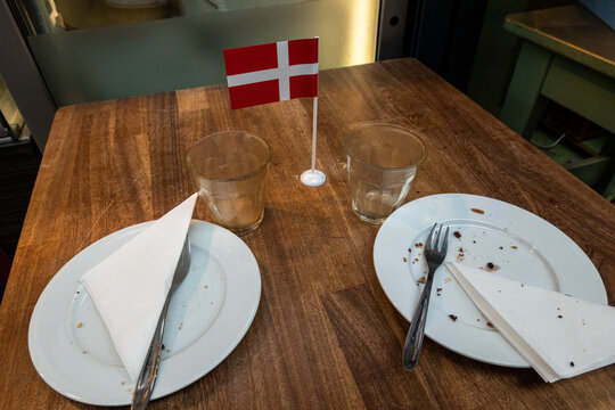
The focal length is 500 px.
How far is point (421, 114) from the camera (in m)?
0.777
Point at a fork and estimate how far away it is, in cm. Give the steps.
Position in the image: (424, 300)
Edge pixels: (408, 370), (441, 226)
Apparent size = sqrt((441 - 408)^2 + (370 - 226)^2) = 148 px
Real size: about 13.4 cm
Distance = focal length * real size / apparent size = 500 * 13.4 / 148 = 45.3 cm
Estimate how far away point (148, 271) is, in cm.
47.3
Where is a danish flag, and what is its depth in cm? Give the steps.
Position in the image: (271, 72)
Edge pixels: (227, 81), (317, 63)
Apparent size = sqrt((317 - 227)^2 + (81 - 63)^2) = 92 px
Real size: about 10.7 cm
Distance = focal length * real size / apparent size = 500 * 10.7 / 92 = 58.2 cm
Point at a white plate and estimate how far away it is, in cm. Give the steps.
Position in the image: (481, 248)
Edge pixels: (374, 257), (599, 276)
Apparent size = sqrt((599 - 374)^2 + (276 - 257)^2) = 226 px
Real size: about 23.5 cm
Distance = focal length * real size / apparent size = 500 * 23.5 / 226 = 52.0 cm
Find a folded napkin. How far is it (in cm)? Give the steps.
Position in the image: (138, 285)
Edge pixels: (115, 349), (195, 194)
Apparent size = sqrt((195 - 115)^2 + (349 - 194)^2) = 174 px
Real size: about 16.4 cm
Distance = focal length * real size / apparent size = 500 * 16.4 / 174 = 47.1 cm
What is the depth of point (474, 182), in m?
0.634
